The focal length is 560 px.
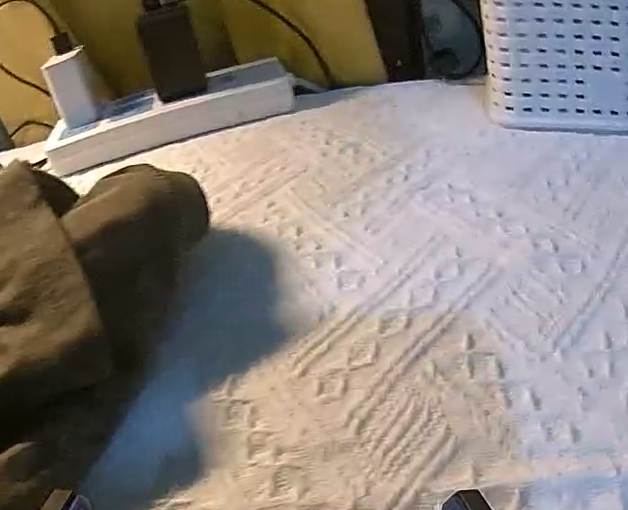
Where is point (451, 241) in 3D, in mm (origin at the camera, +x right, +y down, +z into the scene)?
(60, -7, 240)

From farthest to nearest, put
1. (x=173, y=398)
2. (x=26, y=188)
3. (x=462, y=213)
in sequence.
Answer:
(x=462, y=213)
(x=26, y=188)
(x=173, y=398)

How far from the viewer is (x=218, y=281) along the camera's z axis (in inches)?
9.62

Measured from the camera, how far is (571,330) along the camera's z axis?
0.19 m

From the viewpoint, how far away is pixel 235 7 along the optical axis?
40.0 cm

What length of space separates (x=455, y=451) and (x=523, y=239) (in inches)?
4.37

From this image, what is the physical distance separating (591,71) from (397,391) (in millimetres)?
227

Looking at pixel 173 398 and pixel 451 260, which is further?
pixel 451 260

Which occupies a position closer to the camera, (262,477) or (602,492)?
(602,492)

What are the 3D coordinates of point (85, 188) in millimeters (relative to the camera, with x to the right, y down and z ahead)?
(-154, -49, 359)

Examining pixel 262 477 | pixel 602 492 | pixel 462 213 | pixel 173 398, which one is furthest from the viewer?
pixel 462 213

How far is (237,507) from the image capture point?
0.15m

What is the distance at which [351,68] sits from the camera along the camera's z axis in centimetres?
41.2

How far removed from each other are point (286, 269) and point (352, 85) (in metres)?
0.23

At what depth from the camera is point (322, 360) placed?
0.648ft

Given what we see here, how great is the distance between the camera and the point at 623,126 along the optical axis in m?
0.29

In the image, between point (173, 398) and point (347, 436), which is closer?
point (347, 436)

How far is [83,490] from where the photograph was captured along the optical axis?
0.17 m

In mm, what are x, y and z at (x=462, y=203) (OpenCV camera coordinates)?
(70, -26, 261)

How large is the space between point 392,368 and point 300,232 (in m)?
0.10

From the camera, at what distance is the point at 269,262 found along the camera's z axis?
0.816 feet

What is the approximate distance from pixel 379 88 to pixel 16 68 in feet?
1.00

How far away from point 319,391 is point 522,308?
3.28 inches
